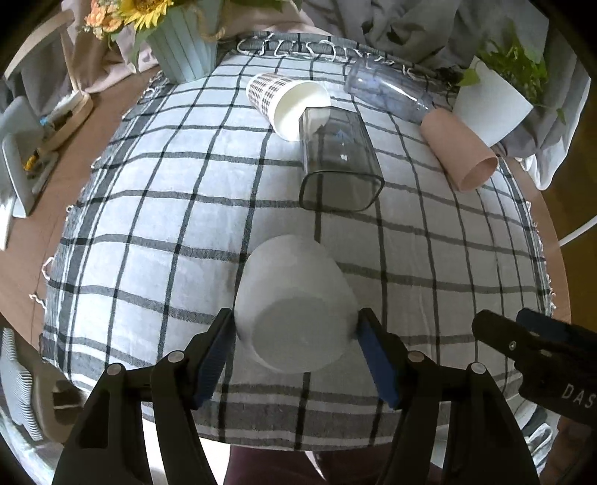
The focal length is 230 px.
the spot at (292, 401) depth (from camera) - 0.142 metres.
the spot at (349, 61) / the spot at (358, 96) distance - 0.154 metres.
sensor-to-spot at (358, 96) distance - 0.278 metres.
farther from camera (the spot at (441, 241) vs the spot at (143, 261)) - The spot at (441, 241).
real distance the spot at (143, 261) to the spot at (152, 168) - 0.111 metres.
